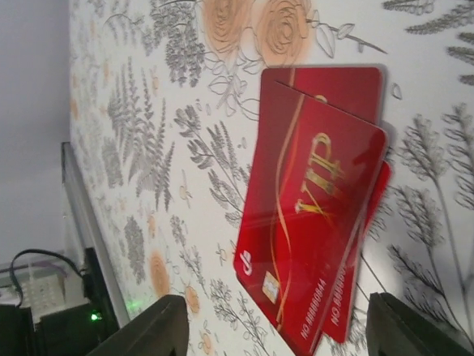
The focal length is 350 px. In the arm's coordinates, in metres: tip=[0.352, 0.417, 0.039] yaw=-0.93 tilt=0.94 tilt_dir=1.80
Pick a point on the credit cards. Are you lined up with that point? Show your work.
Credit cards: pixel (310, 209)
Where the gripper would land if lowered straight down: (341, 289)
Error right in the image ≈ -0.012 m
Error up in the image ≈ 0.024 m
Image right, in the arm's axes = (cos(yaw), sin(yaw)) = (cos(-0.93), sin(-0.93)) = (0.598, -0.802)
Image up, in the arm's axes = (-sin(yaw), cos(yaw)) = (0.802, 0.598)
Move = error right · image right + error up · image up = -0.012 · (0.598, -0.802) + 0.024 · (0.802, 0.598) = (0.012, 0.024) m
New position = tip + move = (0.352, 0.417) + (0.012, 0.024) = (0.364, 0.441) m
Length of the move = √(0.012² + 0.024²) = 0.027 m
Lined up (within 0.02 m)? 0.027 ≥ 0.02, so no
